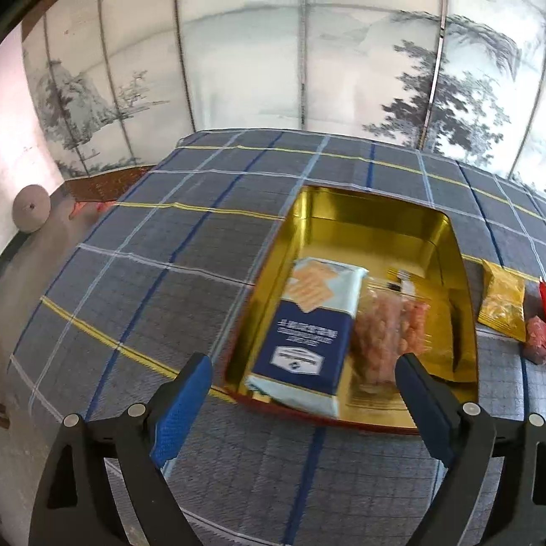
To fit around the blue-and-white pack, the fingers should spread 5.3 cm.
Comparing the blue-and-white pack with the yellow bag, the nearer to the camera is the blue-and-white pack.
